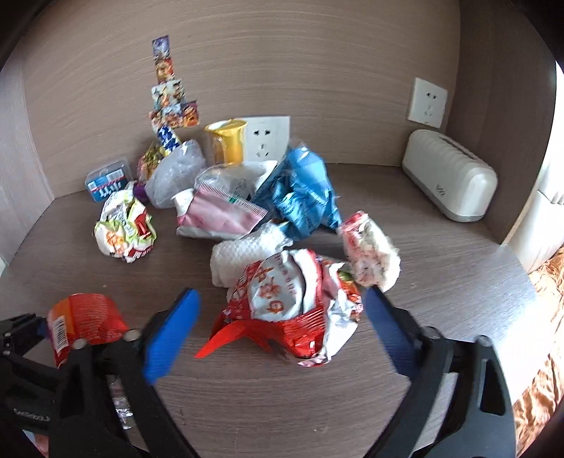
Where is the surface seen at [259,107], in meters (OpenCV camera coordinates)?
(-0.033, -0.187, 0.287)

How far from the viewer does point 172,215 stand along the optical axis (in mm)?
252

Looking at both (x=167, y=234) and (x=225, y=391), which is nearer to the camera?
(x=225, y=391)

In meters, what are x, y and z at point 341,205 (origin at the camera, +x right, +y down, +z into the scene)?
(0.077, -0.033, 0.269)

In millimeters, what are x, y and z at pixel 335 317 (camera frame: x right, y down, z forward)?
(33, 53, 123)

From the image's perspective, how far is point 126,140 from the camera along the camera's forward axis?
0.284 metres

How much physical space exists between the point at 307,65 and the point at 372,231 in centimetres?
25.6

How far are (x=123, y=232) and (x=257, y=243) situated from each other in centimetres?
13.1

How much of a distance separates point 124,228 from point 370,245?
0.220m

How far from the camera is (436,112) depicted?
0.928ft

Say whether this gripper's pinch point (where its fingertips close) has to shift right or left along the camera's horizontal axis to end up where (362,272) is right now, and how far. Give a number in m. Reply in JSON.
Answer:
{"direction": "right", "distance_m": 0.065}

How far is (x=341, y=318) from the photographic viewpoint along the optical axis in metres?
0.128

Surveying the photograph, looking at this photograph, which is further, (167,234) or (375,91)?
(375,91)

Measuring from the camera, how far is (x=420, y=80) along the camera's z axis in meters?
0.246

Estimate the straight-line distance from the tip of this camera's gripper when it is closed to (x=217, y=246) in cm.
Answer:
7.1

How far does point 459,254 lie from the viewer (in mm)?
203

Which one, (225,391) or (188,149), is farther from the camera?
(188,149)

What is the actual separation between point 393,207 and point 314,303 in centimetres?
22.6

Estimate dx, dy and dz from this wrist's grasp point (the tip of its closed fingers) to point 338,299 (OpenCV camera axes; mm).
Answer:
(35, 7, 1)

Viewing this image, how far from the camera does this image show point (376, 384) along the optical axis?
0.381 ft

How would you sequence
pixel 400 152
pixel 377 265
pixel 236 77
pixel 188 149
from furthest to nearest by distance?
pixel 400 152 → pixel 236 77 → pixel 188 149 → pixel 377 265

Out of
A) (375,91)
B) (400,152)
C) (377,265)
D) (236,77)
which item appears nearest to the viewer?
(377,265)

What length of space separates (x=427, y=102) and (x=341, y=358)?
0.416m

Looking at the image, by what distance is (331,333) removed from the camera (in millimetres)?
113

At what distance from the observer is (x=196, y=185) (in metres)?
0.222

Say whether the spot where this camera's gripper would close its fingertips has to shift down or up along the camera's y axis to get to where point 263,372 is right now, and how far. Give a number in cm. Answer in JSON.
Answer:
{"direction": "down", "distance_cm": 6.2}

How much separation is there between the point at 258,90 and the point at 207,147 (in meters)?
0.125
